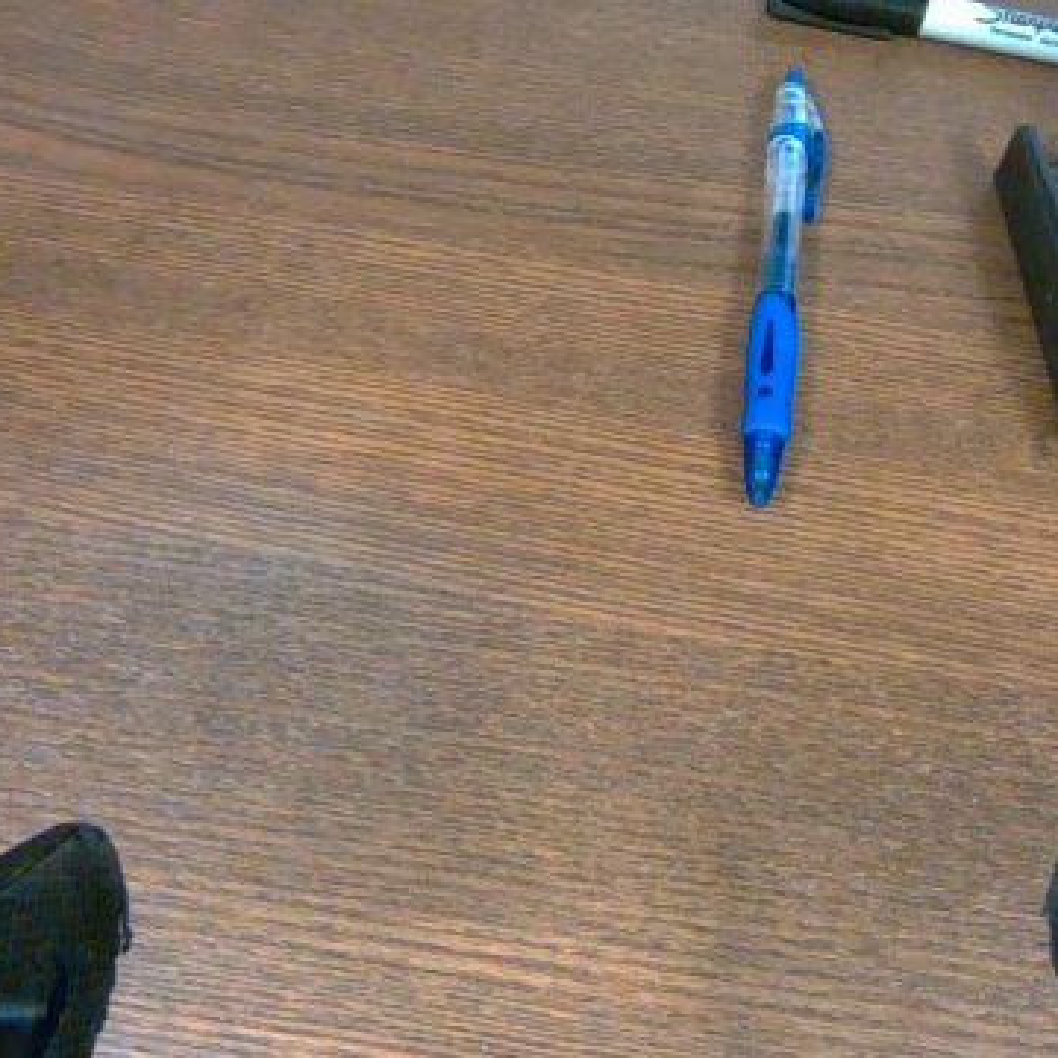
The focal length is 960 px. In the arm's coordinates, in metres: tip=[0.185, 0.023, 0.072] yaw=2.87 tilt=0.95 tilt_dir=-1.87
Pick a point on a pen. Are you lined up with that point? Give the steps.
Pen: at (794, 142)
Going straight down, the gripper lands at: (573, 945)
Error right in the picture ≈ 0.056 m
Error up in the picture ≈ 0.199 m
Picture right, in the arm's axes = (cos(yaw), sin(yaw)) = (cos(2.87), sin(2.87)) = (-0.963, 0.268)
Picture up, in the arm's axes = (-sin(yaw), cos(yaw)) = (-0.268, -0.963)
Move = error right * picture right + error up * picture up = 0.056 * (-0.963, 0.268) + 0.199 * (-0.268, -0.963) = (-0.107, -0.177) m
Target = tip + move = (0.185, 0.023) + (-0.107, -0.177) = (0.078, -0.154) m
Distance to move = sqrt((-0.107)^2 + (-0.177)^2) = 0.207 m
Lined up (within 0.02 m)? 0.207 >= 0.02, so no
